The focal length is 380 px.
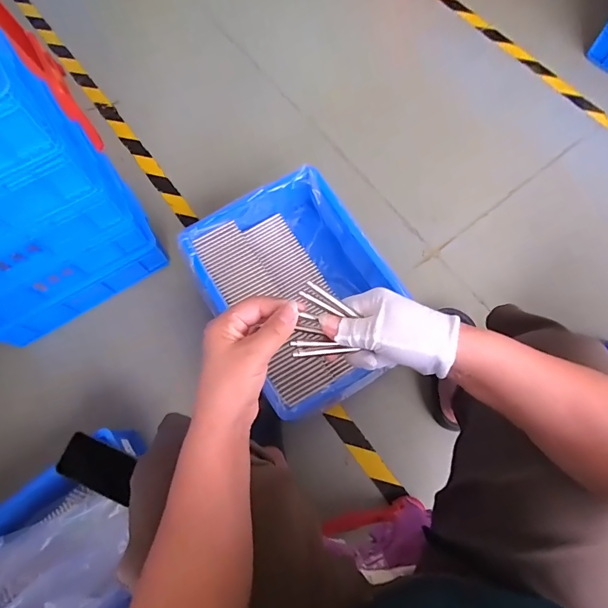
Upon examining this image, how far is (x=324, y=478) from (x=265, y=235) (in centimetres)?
50.3

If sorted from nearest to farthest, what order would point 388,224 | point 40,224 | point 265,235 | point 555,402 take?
point 555,402 < point 40,224 < point 265,235 < point 388,224

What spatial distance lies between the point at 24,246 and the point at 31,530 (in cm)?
48.4

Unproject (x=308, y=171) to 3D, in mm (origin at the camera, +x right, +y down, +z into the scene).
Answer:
(9, -260, 753)

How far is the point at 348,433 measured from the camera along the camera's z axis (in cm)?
80.0

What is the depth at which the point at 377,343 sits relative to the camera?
31.8 centimetres

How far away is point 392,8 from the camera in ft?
3.74

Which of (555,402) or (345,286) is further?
(345,286)

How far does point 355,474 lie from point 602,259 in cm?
92.4

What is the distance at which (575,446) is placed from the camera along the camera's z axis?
31.3cm

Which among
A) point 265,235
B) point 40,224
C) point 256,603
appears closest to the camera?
point 256,603

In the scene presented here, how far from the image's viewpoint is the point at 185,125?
107.7 cm

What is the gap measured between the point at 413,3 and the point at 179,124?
784 mm

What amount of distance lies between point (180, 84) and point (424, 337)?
107.4cm

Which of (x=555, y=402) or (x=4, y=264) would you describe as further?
(x=4, y=264)

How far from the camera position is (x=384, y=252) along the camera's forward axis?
1007 millimetres

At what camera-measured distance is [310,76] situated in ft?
3.34

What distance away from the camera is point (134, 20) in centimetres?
99.2

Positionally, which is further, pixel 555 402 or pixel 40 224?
pixel 40 224

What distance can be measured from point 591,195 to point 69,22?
149.0 cm

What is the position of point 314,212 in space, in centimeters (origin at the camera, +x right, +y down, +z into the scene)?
(2.3, -19.8, 82.5)

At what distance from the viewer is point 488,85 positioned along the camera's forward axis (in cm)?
112.3

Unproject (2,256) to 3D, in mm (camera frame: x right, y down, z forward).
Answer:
(-517, -81, 656)
